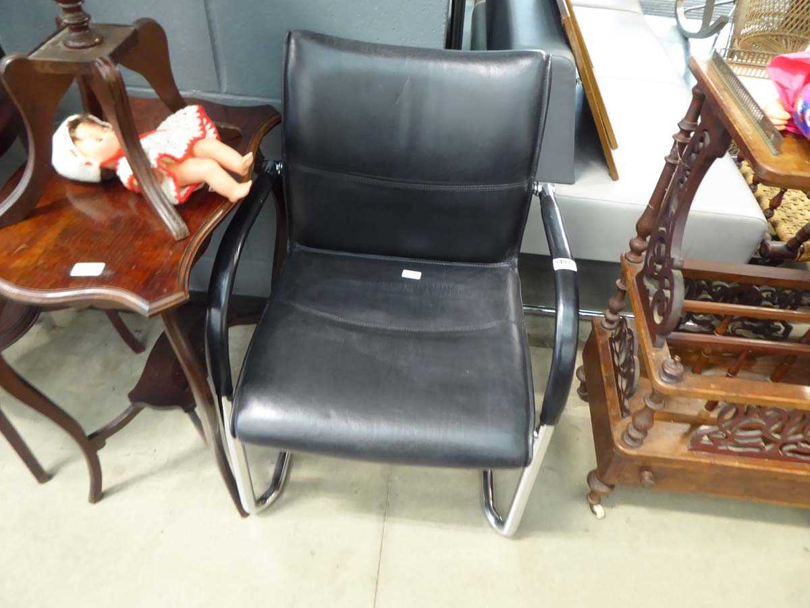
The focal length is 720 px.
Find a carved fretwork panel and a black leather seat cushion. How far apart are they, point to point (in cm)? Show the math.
Carved fretwork panel: at (673, 224), depth: about 114.7 cm
Black leather seat cushion: at (389, 362), depth: about 118.2 cm
Difference in the image plane: about 50.9 cm
Depth difference = 118.2 - 114.7 = 3.5 cm
Total distance = sqrt(difference in the image plane^2 + depth difference^2) = sqrt(50.9^2 + 3.5^2) = 51.0 cm
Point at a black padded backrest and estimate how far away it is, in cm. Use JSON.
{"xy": [410, 148], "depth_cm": 125.4}
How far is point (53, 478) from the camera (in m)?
1.436
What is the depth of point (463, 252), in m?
1.370
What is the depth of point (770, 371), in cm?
148.4
